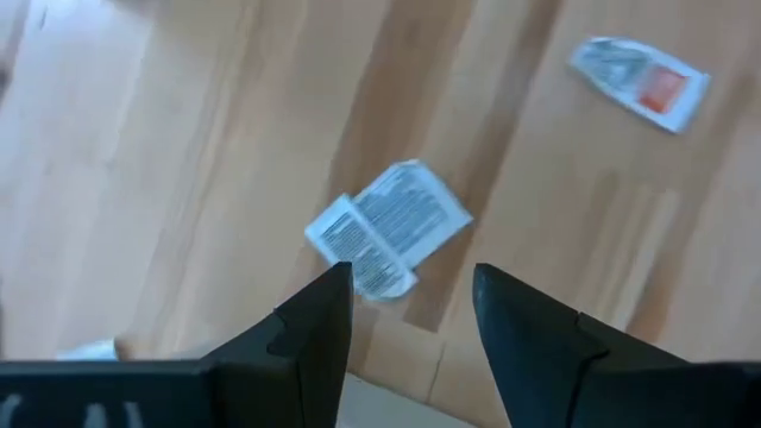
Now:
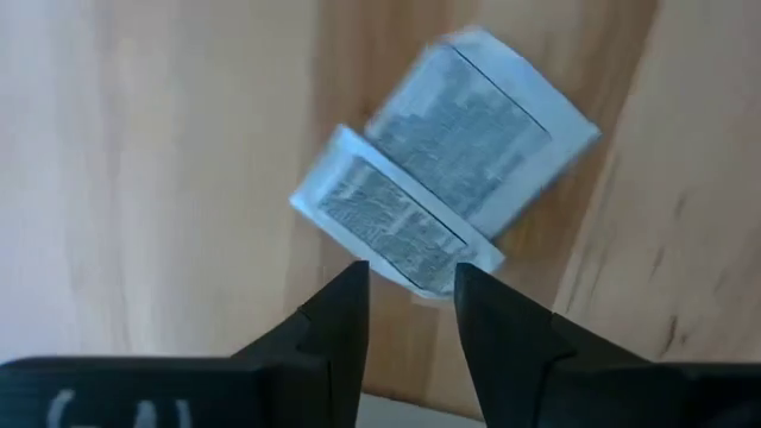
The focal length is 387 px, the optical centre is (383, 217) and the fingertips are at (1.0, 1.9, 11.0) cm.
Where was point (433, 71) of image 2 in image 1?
[392, 175]
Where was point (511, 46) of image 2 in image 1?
[432, 170]
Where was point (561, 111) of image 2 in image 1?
[454, 205]
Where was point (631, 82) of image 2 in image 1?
[489, 194]
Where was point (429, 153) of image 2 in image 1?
[386, 216]
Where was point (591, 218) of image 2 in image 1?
[467, 263]
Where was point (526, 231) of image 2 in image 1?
[431, 267]
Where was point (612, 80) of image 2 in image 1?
[480, 193]
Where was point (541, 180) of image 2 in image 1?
[442, 239]
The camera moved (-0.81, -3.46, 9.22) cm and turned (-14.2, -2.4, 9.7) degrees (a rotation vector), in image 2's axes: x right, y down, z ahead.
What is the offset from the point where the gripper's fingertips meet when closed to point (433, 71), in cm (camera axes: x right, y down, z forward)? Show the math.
Same point in image 1: (392, 175)
Lens distortion: small
Without the rotation = (392, 175) rotated by (14.2, 2.4, -9.7) degrees = (393, 71)
Shift in x = 393 - 433 = -40 px
Pixels from centre = 393 - 383 = 10 px
Depth = (focal length × move right - pixels from centre × move ahead) / shift = (387 × (-0.81) - 10 × 9.22) / (-40) = (-313.47 - 92.2) / (-40) = -405.67 / (-40) = 10.1 cm
Right of the camera = (x - centre x) × depth / focal length = (433 - 383) × 10.1 / 387 = 1.3 cm
Down from the camera = (y - centre y) × depth / focal length = (71 - 217) × 10.1 / 387 = -3.8 cm
Offset = (right, down, depth) - fingertips = (1.3, -3.8, 10.1) - (1.0, 1.9, 11.0) = (0.3, -5.7, -0.9) cm
Would closing now pinch that exact spot? no
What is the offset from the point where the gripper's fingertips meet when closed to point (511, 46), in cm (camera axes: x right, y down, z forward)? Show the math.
Same point in image 1: (432, 170)
Lens distortion: small
Without the rotation = (432, 170) rotated by (14.2, 2.4, -9.7) degrees = (435, 57)
Shift in x = 435 - 511 = -76 px
Pixels from centre = 435 - 383 = 52 px
Depth = (focal length × move right - pixels from centre × move ahead) / shift = (387 × (-0.81) - 52 × 9.22) / (-76) = (-313.47 - 479.44) / (-76) = -792.91 / (-76) = 10.4 cm
Right of the camera = (x - centre x) × depth / focal length = (511 - 383) × 10.4 / 387 = 3.4 cm
Down from the camera = (y - centre y) × depth / focal length = (46 - 217) × 10.4 / 387 = -4.6 cm
Offset = (right, down, depth) - fingertips = (3.4, -4.6, 10.4) - (1.0, 1.9, 11.0) = (2.4, -6.5, -0.6) cm
Would closing now pinch that exact spot? no
